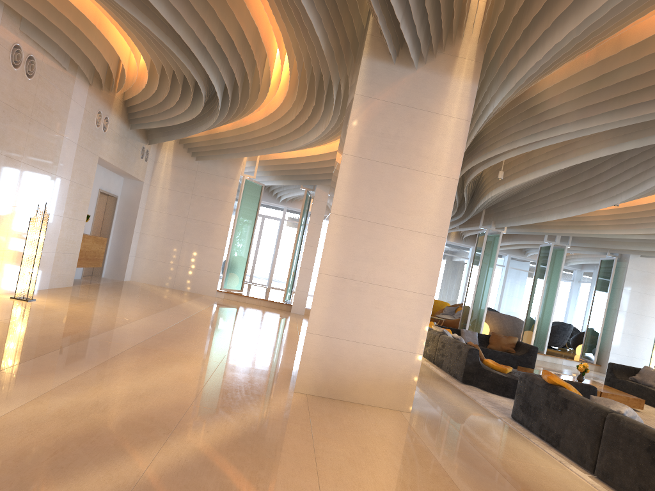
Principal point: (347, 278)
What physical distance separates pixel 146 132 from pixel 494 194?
27.6 feet

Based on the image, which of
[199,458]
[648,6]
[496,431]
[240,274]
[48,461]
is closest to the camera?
[48,461]

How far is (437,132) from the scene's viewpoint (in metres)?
5.91

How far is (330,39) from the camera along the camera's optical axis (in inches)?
227

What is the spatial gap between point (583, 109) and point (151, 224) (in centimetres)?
1181

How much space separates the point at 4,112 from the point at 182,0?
3333 millimetres

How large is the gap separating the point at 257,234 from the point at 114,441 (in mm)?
19650

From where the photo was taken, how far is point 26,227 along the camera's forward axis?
8.73 metres

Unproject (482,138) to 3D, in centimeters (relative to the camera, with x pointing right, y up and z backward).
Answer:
(214, 221, -896)

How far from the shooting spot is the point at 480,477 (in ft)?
13.9

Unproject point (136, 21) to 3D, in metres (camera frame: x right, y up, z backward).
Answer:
(-2.35, 2.86, -6.32)

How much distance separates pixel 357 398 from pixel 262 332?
14.8 feet

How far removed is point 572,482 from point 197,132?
31.4 feet

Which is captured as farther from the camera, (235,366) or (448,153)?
(235,366)

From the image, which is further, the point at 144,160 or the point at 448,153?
the point at 144,160

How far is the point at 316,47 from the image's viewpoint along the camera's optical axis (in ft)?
20.0

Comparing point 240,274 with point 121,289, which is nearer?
point 121,289

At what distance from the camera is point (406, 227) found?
5905 mm

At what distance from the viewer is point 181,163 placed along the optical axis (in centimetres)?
1524

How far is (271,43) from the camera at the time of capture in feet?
24.9

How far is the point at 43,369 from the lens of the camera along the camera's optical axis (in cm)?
475

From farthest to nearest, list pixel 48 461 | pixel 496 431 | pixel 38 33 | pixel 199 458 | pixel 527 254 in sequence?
1. pixel 527 254
2. pixel 38 33
3. pixel 496 431
4. pixel 199 458
5. pixel 48 461

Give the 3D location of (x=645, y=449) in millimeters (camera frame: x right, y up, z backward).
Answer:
(2250, -1289, -4275)
